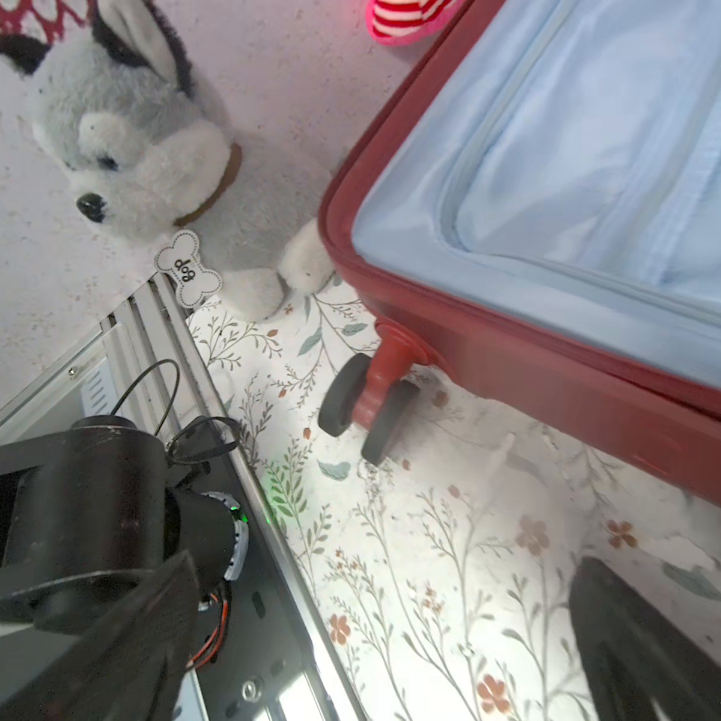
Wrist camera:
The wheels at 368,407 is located 0.163 metres from the end effector's fingertips.
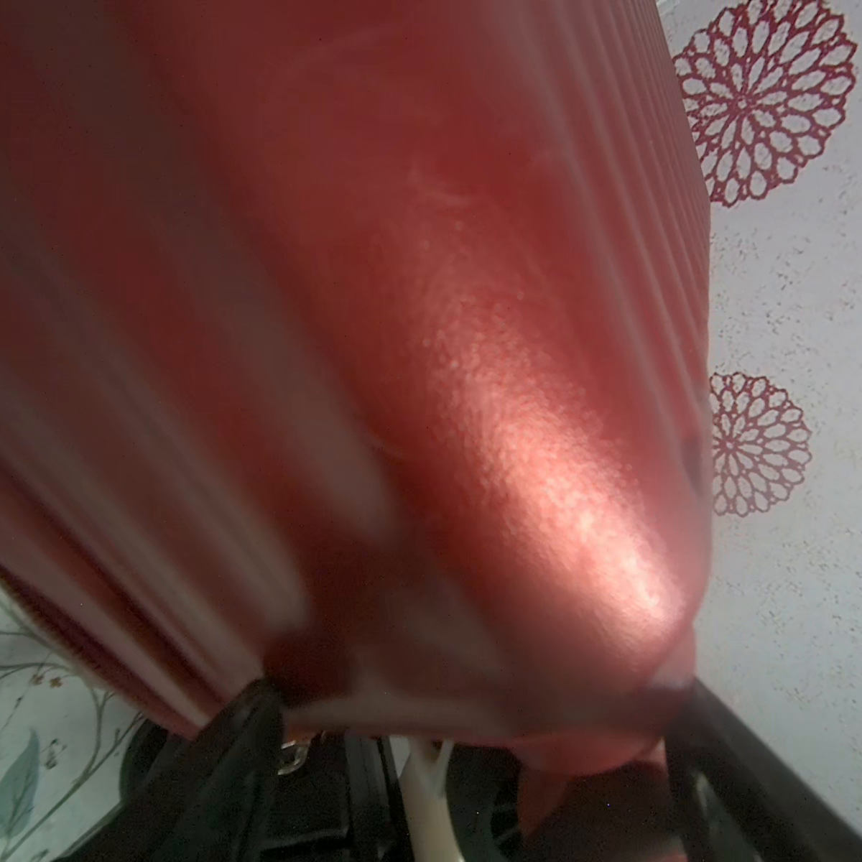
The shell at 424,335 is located 0.071 metres from the end effector's fingertips.
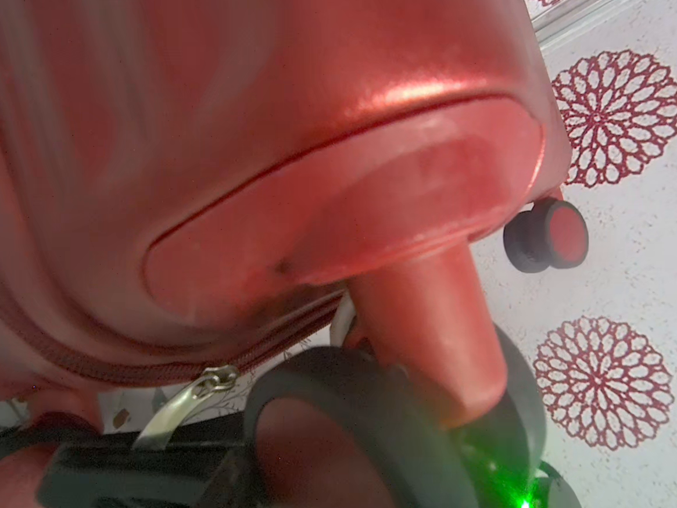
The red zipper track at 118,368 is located 0.094 metres from the end effector's fingertips.
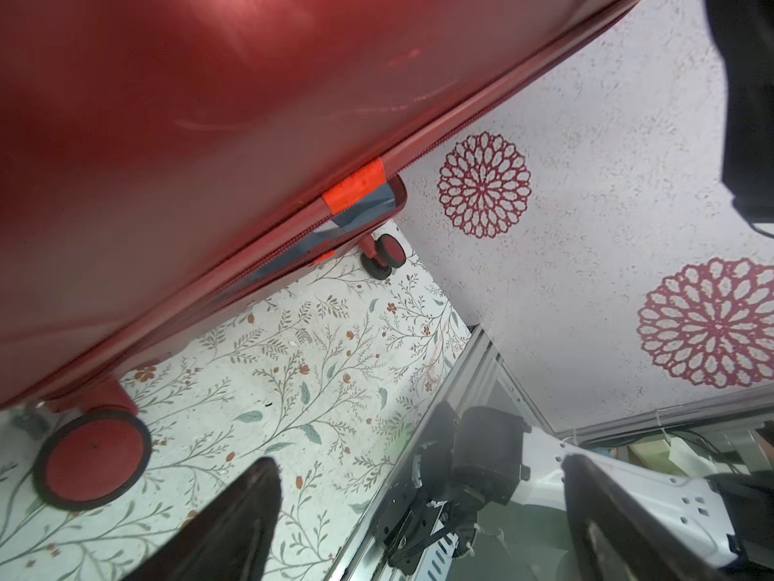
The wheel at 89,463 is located 0.268 metres from the end effector's fingertips.
